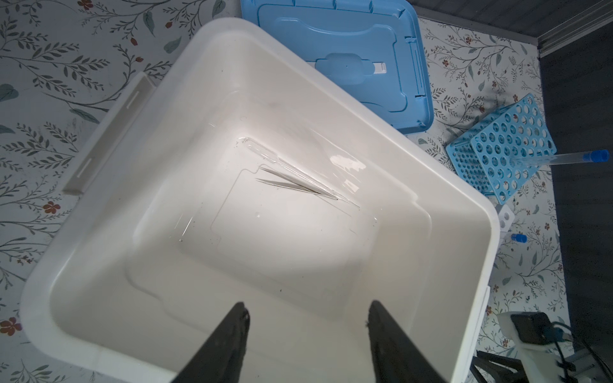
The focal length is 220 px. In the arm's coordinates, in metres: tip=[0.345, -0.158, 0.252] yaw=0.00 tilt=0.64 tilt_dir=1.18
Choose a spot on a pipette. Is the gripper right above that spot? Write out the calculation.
Pipette: at (284, 166)
Going straight down, the gripper lands at: (261, 248)
Offset right in the image ≈ 0.034 m
Offset up in the image ≈ 0.117 m
Image right, in the arm's axes = (cos(yaw), sin(yaw)) = (cos(0.00), sin(0.00)) = (1.000, 0.000)
Image up, in the arm's axes = (-sin(yaw), cos(yaw)) = (0.000, 1.000)
Move = offset right * image right + offset up * image up = 0.034 * (1.000, 0.000) + 0.117 * (0.000, 1.000) = (0.034, 0.117) m
New position = tip + move = (0.345, -0.158) + (0.034, 0.117) = (0.379, -0.041) m
Distance to move = sqrt(0.034^2 + 0.117^2) = 0.122 m
Lined up (within 0.02 m)? 0.122 >= 0.02, so no
